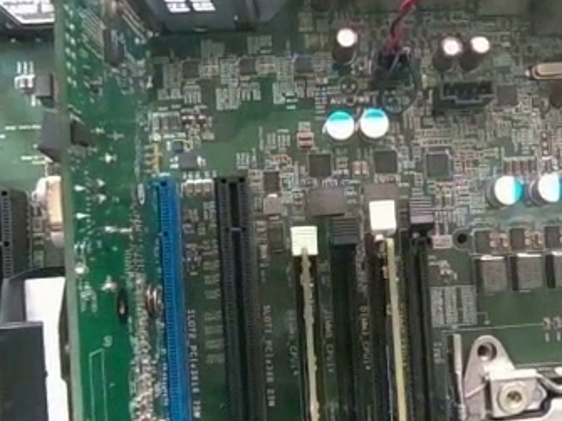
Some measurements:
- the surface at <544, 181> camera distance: 17.7 centimetres
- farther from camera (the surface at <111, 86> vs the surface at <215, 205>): The surface at <215, 205>
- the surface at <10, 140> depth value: 19.4 centimetres
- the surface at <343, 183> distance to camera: 18.8 centimetres
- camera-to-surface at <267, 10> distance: 19.4 centimetres
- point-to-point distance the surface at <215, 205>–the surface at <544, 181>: 9.1 centimetres
